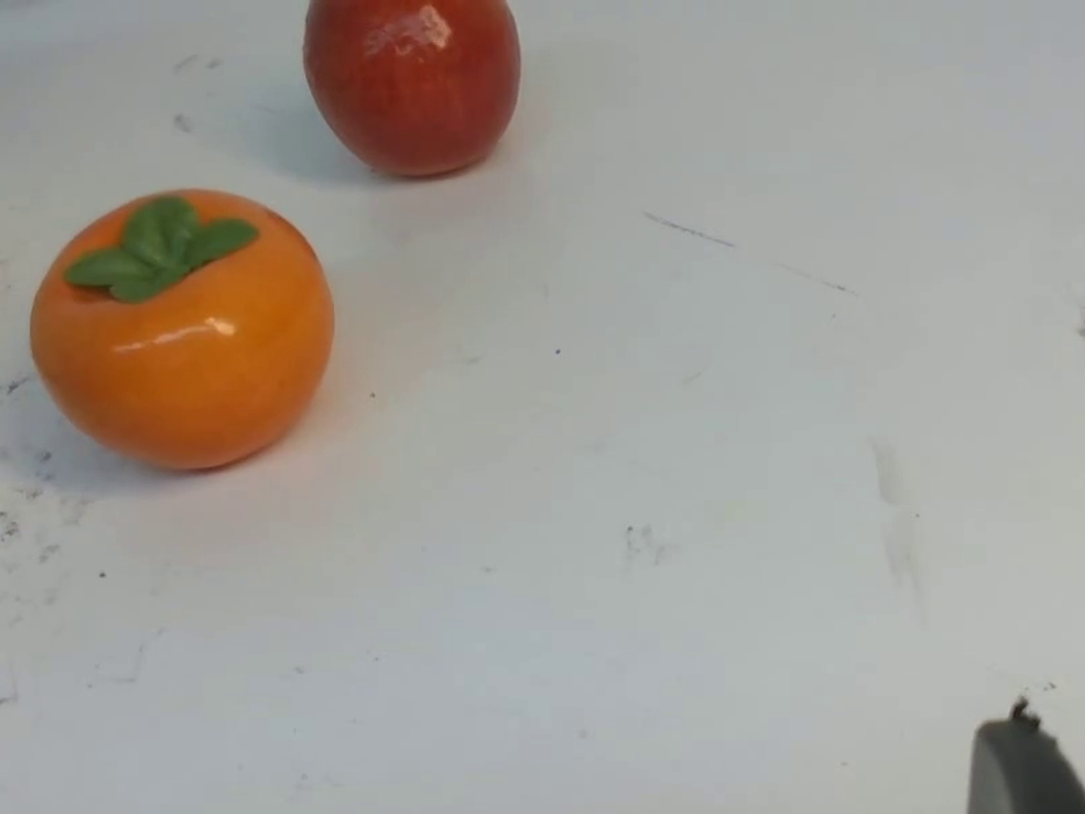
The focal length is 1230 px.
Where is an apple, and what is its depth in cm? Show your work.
Location: (410, 59)
Endpoints: (310, 88), (518, 88)
Apparent span = 518 - 310 = 208 px
Physical span ≈ 7.4 cm
Depth = focal length × physical span / apparent span = 1230 × 7.4 / 208 = 43.8 cm
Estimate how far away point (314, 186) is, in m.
0.48
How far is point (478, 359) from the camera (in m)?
0.38
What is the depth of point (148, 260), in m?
0.34
